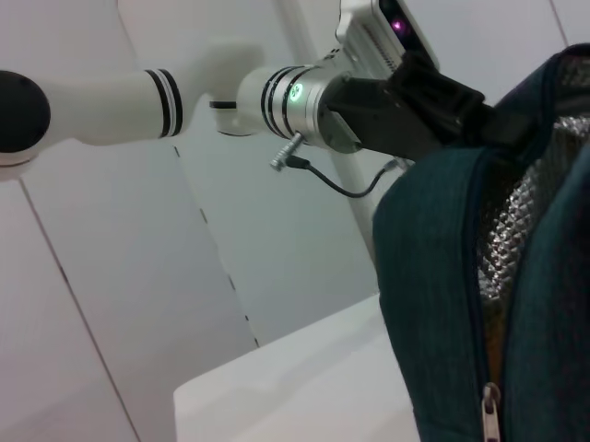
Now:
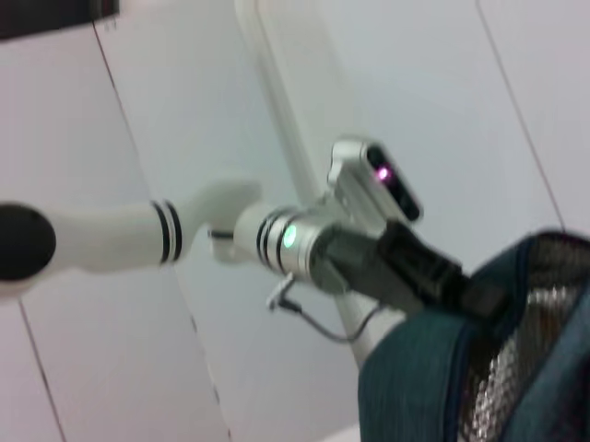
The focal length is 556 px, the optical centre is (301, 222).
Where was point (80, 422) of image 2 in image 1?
[102, 312]
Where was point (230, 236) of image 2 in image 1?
[232, 106]
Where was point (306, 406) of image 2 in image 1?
[319, 291]
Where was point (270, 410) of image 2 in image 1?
[284, 295]
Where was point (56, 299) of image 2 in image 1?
[65, 196]
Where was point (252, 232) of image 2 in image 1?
[255, 96]
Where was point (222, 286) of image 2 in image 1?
[230, 178]
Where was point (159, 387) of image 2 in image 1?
[175, 277]
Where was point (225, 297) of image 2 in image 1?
[233, 189]
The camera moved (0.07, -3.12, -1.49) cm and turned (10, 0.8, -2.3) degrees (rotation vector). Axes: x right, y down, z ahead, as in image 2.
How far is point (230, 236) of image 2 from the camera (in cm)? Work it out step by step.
In image 1: (232, 106)
Lens distortion: small
Without the rotation = (232, 106) rotated by (-10, -0.8, 2.3) degrees = (228, 202)
Parallax in y = 202 - 236 = -34 px
Pixels from centre = 202 - 222 = -20 px
Depth = (focal length * move down - pixels from centre * move ahead) / parallax = (556 * (-3.12) - (-20) * (-1.49)) / (-34) = (-1734.72 - 29.8) / (-34) = -1764.52 / (-34) = 51.9 cm
